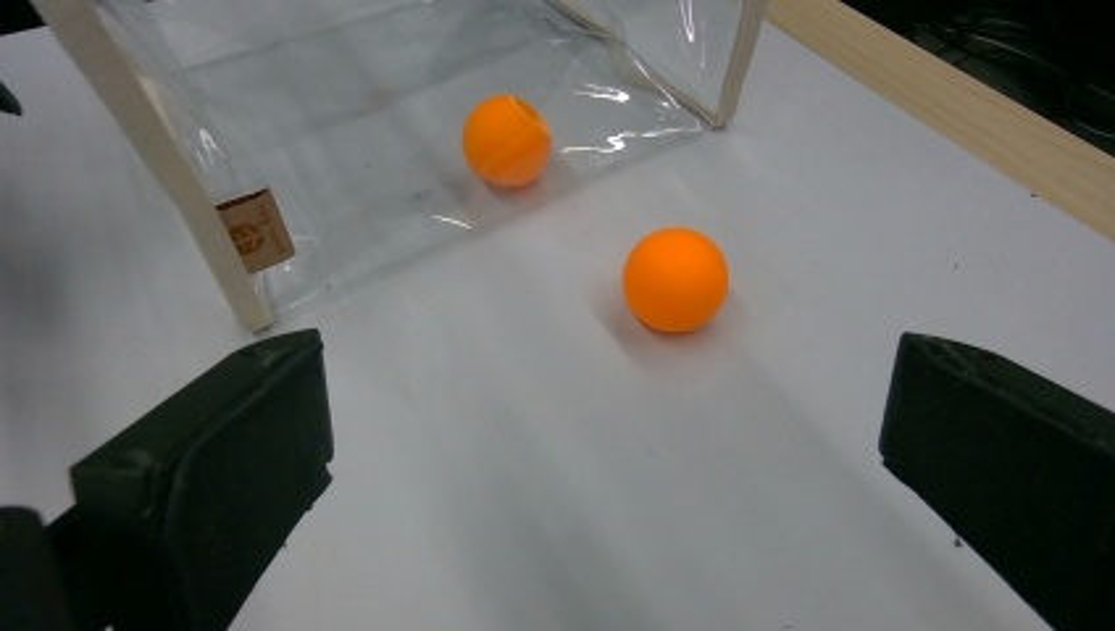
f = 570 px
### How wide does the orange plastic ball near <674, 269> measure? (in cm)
3.7

